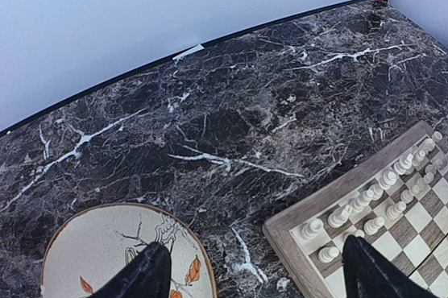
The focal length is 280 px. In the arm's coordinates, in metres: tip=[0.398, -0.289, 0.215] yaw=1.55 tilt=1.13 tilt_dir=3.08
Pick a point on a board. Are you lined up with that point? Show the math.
Board: pixel (411, 240)
Going straight down, the gripper lands at: (241, 288)
Gap right in the image ≈ 0.190 m
Gap up in the image ≈ 0.032 m
Image right, in the arm's axes = (cos(yaw), sin(yaw)) = (cos(1.55), sin(1.55)) = (0.021, 1.000)
Image up, in the arm's axes = (-sin(yaw), cos(yaw)) = (-1.000, 0.021)
Move = gap right × image right + gap up × image up = 0.190 × (0.021, 1.000) + 0.032 × (-1.000, 0.021) = (-0.028, 0.191) m
New position = tip + move = (0.398, -0.289) + (-0.028, 0.191) = (0.370, -0.098) m
Length of the move = √((-0.028)² + 0.191²) = 0.193 m
Lined up (within 0.02 m)? 0.193 ≥ 0.02, so no
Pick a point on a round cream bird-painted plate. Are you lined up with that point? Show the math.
Round cream bird-painted plate: pixel (95, 244)
Going straight down, the gripper lands at: (241, 288)
Gap right in the image ≈ -0.163 m
Gap up in the image ≈ 0.030 m
Image right, in the arm's axes = (cos(yaw), sin(yaw)) = (cos(1.55), sin(1.55)) = (0.021, 1.000)
Image up, in the arm's axes = (-sin(yaw), cos(yaw)) = (-1.000, 0.021)
Move = gap right × image right + gap up × image up = -0.163 × (0.021, 1.000) + 0.030 × (-1.000, 0.021) = (-0.033, -0.162) m
New position = tip + move = (0.398, -0.289) + (-0.033, -0.162) = (0.365, -0.451) m
Length of the move = √((-0.033)² + (-0.162)²) = 0.165 m
Lined up (within 0.02 m)? 0.165 ≥ 0.02, so no
